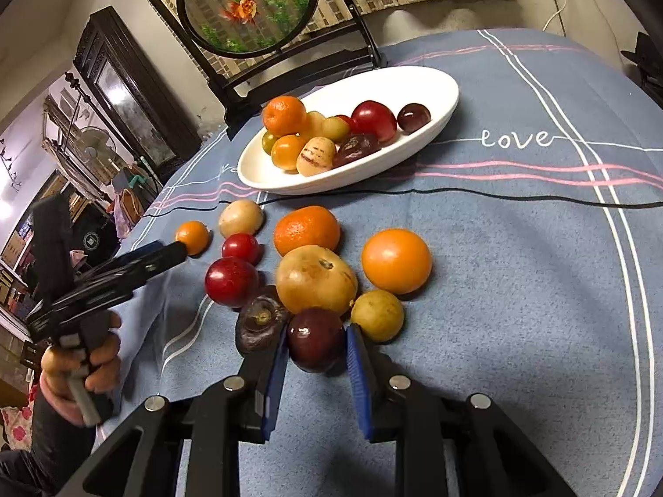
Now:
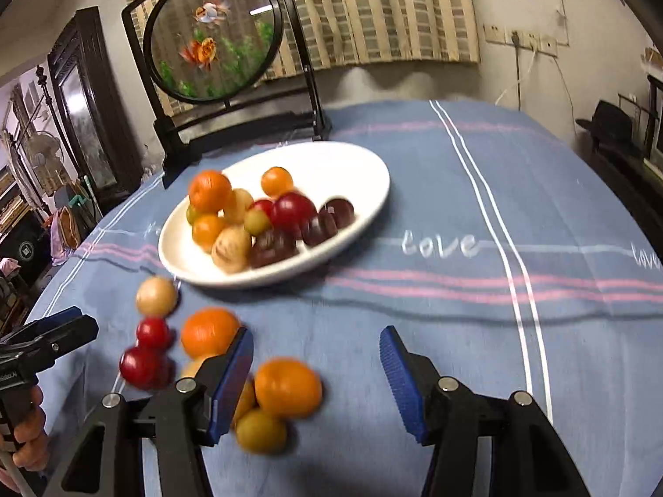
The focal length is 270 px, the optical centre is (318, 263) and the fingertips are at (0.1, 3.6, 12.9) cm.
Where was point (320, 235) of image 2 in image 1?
[403, 133]
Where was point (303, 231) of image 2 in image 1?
[386, 131]
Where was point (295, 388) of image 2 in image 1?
[406, 257]
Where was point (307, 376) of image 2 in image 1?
[416, 244]
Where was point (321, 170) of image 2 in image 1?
[390, 89]
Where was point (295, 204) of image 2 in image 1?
[373, 110]
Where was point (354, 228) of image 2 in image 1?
[434, 123]
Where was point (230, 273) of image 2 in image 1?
[319, 174]
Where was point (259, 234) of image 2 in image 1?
[343, 139]
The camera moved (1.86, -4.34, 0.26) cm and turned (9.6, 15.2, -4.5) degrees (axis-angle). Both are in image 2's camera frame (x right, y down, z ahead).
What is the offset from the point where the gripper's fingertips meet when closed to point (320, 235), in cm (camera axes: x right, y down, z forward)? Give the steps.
In image 1: (403, 133)
Lens distortion: too large to triangulate
Depth: about 20.7 cm
Right of the camera = (x - centre x) * depth / focal length = (320 - 318) * 20.7 / 270 = 0.2 cm
Down from the camera = (y - centre y) * depth / focal length = (235 - 263) * 20.7 / 270 = -2.1 cm
From the fingertips = (right, down, depth) - fingertips = (0.2, -2.1, 20.7) - (0.1, 3.6, 12.9) = (0.1, -5.7, 7.8) cm
Between the fingers? no
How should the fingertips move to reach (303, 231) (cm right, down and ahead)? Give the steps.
In image 1: (386, 131)
Lens distortion: too large to triangulate
Depth: about 21.5 cm
Right of the camera = (x - centre x) * depth / focal length = (303 - 318) * 21.5 / 270 = -1.2 cm
Down from the camera = (y - centre y) * depth / focal length = (231 - 263) * 21.5 / 270 = -2.5 cm
From the fingertips = (right, down, depth) - fingertips = (-1.2, -2.5, 21.5) - (0.1, 3.6, 12.9) = (-1.3, -6.1, 8.6) cm
Between the fingers? no
